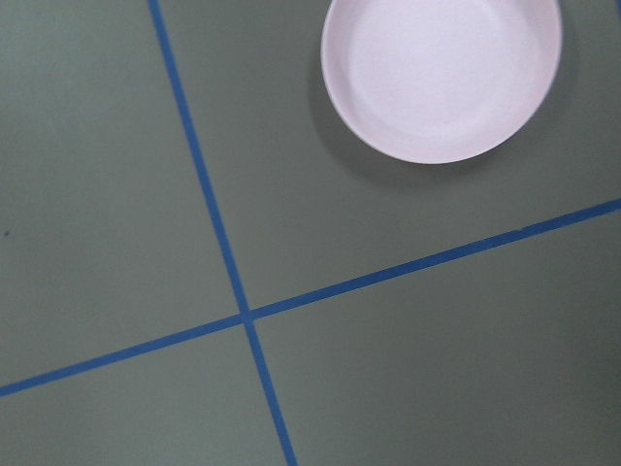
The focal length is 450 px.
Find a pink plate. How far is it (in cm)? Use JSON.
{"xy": [434, 82], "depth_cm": 41.9}
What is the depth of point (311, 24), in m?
0.43
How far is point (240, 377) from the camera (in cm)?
45.3
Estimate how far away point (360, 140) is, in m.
0.43
